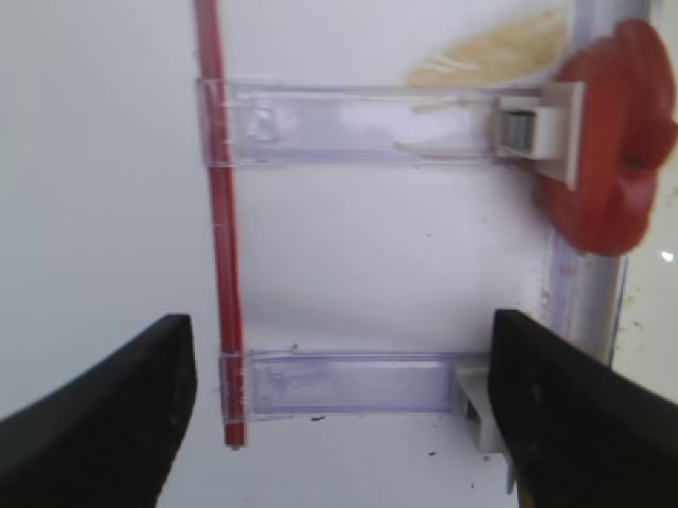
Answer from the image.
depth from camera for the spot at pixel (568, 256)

approximately 26.1 cm

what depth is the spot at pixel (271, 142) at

approximately 23.9 cm

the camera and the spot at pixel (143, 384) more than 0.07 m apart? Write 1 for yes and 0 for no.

1

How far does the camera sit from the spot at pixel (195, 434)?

approximately 28.1 cm

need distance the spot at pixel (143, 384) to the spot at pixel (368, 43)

approximately 18.1 cm

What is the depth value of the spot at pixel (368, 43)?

approximately 22.9 cm

